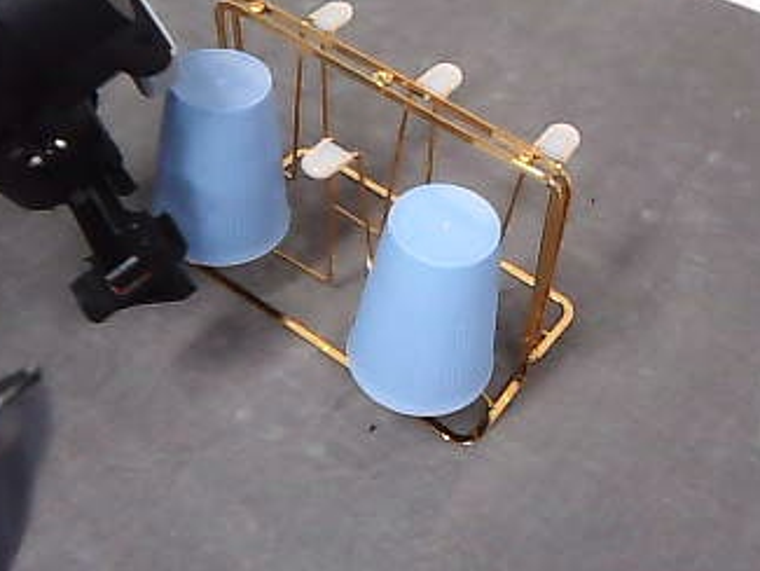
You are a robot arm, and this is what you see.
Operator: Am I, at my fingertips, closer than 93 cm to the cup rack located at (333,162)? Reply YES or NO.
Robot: YES
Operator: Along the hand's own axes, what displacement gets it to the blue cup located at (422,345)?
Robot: left: 0.4 cm, then down: 18.8 cm, then forward: 34.9 cm
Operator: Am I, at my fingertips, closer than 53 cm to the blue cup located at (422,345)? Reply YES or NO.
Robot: YES
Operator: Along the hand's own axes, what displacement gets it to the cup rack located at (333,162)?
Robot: left: 5.2 cm, then down: 11.3 cm, then forward: 41.1 cm
